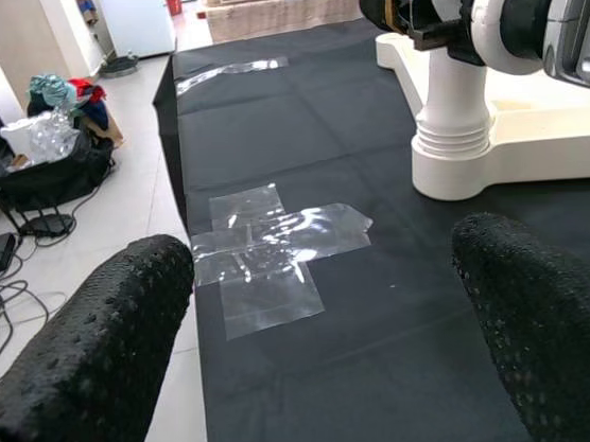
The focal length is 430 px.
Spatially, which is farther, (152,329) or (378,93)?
(378,93)

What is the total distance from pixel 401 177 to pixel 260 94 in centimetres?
26.4

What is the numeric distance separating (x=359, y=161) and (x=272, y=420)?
0.786 ft

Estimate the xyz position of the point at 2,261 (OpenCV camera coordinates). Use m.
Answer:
(-1.001, 0.138, 1.491)

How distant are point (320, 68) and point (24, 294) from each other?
1.28 m

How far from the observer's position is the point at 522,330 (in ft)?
0.24

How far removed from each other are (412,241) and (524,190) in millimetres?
102

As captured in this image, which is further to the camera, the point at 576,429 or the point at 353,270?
the point at 353,270

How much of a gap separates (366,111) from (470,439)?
34.9 centimetres

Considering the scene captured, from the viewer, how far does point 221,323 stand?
240 mm

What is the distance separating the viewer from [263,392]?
20.1 cm

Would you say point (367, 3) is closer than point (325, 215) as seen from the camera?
Yes

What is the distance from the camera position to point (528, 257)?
7.6 cm

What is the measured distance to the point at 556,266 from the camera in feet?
0.23

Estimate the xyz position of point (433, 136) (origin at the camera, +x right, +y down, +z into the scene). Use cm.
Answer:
(9.5, -5.8, 29.3)

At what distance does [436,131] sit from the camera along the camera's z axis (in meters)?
0.29

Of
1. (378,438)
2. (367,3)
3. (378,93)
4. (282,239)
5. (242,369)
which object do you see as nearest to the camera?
(378,438)

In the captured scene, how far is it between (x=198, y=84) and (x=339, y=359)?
1.640 ft

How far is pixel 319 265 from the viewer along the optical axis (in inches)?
10.65

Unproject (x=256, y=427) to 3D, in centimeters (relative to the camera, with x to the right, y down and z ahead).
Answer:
(-1.6, 8.8, 18.7)

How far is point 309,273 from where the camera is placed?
0.27 meters

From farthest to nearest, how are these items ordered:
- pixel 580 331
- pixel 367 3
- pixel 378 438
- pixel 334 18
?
1. pixel 334 18
2. pixel 367 3
3. pixel 378 438
4. pixel 580 331

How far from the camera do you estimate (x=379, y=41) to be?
55.5 centimetres
